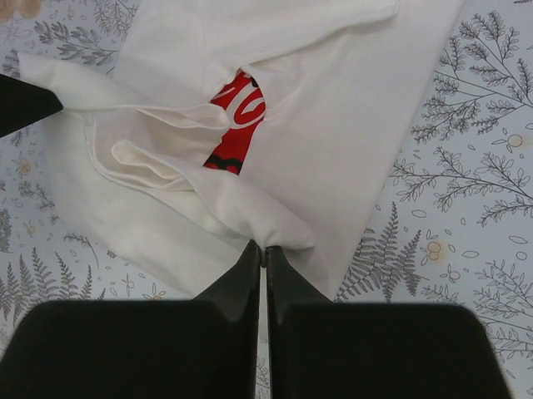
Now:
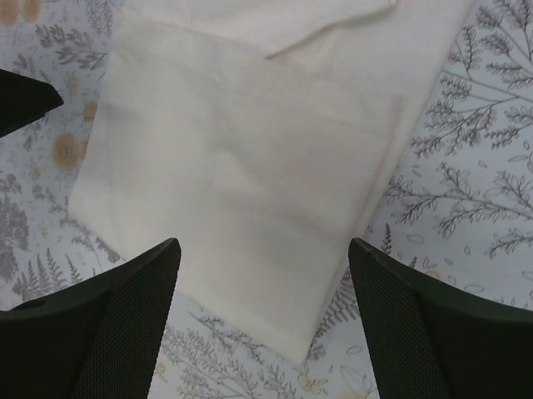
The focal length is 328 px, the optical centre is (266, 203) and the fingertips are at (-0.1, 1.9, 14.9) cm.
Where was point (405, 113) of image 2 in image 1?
[405, 106]
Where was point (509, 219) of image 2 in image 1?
[495, 192]
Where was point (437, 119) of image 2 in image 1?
[432, 110]
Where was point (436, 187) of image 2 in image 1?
[434, 168]
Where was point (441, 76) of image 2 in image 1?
[434, 75]
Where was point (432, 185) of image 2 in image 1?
[431, 166]
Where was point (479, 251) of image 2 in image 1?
[473, 221]
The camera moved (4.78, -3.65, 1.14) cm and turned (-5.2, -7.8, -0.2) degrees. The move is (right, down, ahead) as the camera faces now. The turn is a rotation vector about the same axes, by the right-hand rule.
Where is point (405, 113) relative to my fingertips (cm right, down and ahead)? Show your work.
In image 1: (405, 106)
Lens distortion: small
Without the rotation = (405, 106) rotated by (5.2, 7.8, 0.2) degrees = (468, 65)
Disparity in x = 468 - 405 = 63 px
Pixels from centre = 468 - 266 = 202 px
Depth = (focal length * move right - pixels from centre * move ahead) / disparity = (328 * 4.78 - 202 * 1.14) / 63 = (1567.84 - 230.28) / 63 = 1337.56 / 63 = 21.2 cm
Right of the camera = (x - centre x) * depth / focal length = (405 - 266) * 21.2 / 328 = 9.0 cm
Down from the camera = (y - centre y) * depth / focal length = (113 - 203) * 21.2 / 328 = -5.8 cm
Offset = (right, down, depth) - fingertips = (9.0, -5.8, 21.2) - (-0.1, 1.9, 14.9) = (9.1, -7.7, 6.3) cm
Between the fingers? no
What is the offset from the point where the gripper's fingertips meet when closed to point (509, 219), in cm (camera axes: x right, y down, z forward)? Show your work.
In image 1: (495, 192)
Lens distortion: small
Without the rotation = (495, 192) rotated by (5.2, 7.8, 0.2) degrees = (571, 160)
Disparity in x = 571 - 509 = 62 px
Pixels from centre = 571 - 266 = 305 px
Depth = (focal length * move right - pixels from centre * move ahead) / disparity = (328 * 4.78 - 305 * 1.14) / 62 = (1567.84 - 347.7) / 62 = 1220.14 / 62 = 19.7 cm
Right of the camera: about 14.8 cm
Down from the camera: about 1.0 cm
Offset = (right, down, depth) - fingertips = (14.8, 1.0, 19.7) - (-0.1, 1.9, 14.9) = (14.9, -0.9, 4.8) cm
Between the fingers? no
